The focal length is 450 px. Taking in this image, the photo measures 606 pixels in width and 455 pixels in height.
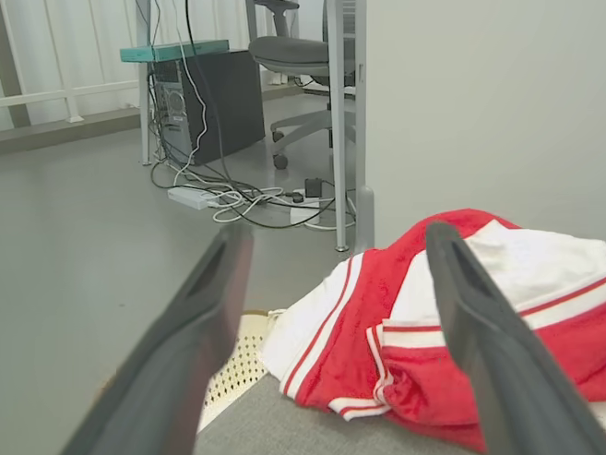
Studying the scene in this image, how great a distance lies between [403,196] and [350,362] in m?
0.694

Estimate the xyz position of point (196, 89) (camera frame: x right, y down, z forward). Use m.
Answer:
(-0.428, -0.565, 1.869)

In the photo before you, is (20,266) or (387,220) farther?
(20,266)

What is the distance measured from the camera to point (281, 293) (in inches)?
43.91

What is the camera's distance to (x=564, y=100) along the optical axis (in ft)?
2.196

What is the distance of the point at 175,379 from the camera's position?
71 millimetres

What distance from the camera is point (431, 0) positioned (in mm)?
763

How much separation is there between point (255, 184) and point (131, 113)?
54.06 inches

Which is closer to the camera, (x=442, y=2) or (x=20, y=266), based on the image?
(x=442, y=2)

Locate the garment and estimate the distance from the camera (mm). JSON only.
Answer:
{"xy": [590, 329], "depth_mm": 268}

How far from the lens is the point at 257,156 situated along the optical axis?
2.049 meters

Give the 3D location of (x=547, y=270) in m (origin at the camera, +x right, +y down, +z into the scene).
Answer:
(0.164, 0.030, 0.289)

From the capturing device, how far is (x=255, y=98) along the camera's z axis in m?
2.154

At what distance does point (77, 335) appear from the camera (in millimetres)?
1071

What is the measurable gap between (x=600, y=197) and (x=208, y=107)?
161.7 centimetres

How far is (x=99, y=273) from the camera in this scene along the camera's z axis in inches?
51.37

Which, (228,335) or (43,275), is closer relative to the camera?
(228,335)

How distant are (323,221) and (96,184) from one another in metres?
1.075
